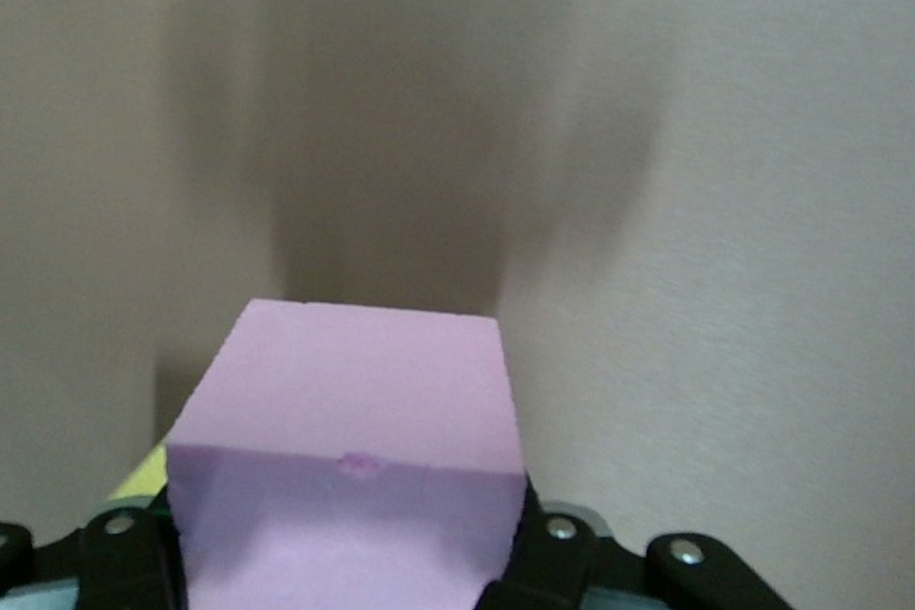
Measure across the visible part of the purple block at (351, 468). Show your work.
Actual size ≈ 6.0 cm
Opposite edges: (168, 468), (523, 468)
Size in pixels = 523 - 168 = 355 px
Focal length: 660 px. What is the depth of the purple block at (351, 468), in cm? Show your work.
Distance from the camera = focal length · actual size / size in pixels = 660 · 6.0 / 355 = 11.2 cm
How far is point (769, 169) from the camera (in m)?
0.171
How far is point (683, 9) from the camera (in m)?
0.168
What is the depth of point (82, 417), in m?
0.251
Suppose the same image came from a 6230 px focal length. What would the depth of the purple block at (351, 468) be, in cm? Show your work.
Distance from the camera = focal length · actual size / size in pixels = 6230 · 6.0 / 355 = 105.3 cm
